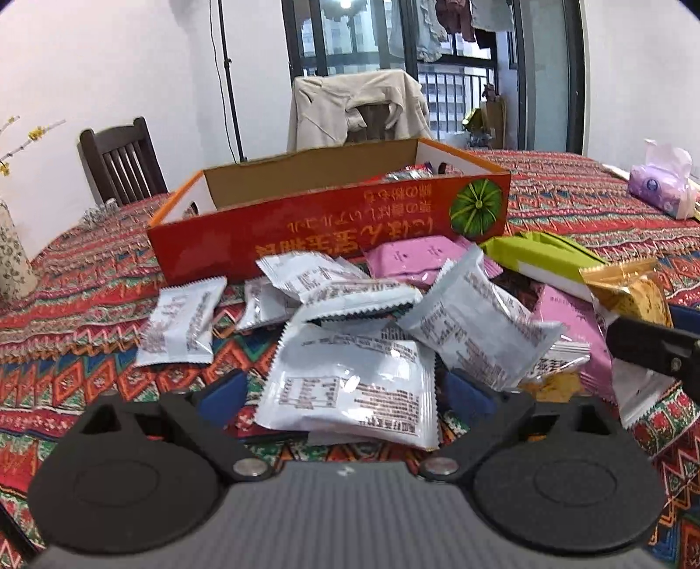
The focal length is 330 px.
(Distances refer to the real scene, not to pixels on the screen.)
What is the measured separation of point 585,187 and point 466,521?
0.624m

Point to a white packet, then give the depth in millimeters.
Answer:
[350,385], 147 millimeters

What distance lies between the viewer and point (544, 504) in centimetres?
4.1

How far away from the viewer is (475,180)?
0.857ft

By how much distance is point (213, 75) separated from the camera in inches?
57.49

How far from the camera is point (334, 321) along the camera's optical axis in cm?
17.0

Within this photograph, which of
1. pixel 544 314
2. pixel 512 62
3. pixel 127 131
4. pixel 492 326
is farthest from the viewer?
pixel 512 62

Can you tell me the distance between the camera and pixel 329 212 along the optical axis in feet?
0.833

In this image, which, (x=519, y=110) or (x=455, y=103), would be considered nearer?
(x=519, y=110)

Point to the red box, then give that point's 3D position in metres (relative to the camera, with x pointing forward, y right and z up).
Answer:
[332, 227], at (0.262, -0.012, 0.052)

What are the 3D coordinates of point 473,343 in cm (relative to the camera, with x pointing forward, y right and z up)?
(14.7, 6.0, -2.5)

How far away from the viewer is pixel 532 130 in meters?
2.039

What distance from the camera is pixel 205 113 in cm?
157.6

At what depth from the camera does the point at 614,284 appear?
0.109 meters

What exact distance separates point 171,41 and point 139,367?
178.6 centimetres

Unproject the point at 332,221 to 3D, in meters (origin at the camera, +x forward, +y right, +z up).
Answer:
(0.258, -0.011, 0.056)

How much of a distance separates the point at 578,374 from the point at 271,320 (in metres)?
0.191

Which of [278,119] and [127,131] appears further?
[278,119]

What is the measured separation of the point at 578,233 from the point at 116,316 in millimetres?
498
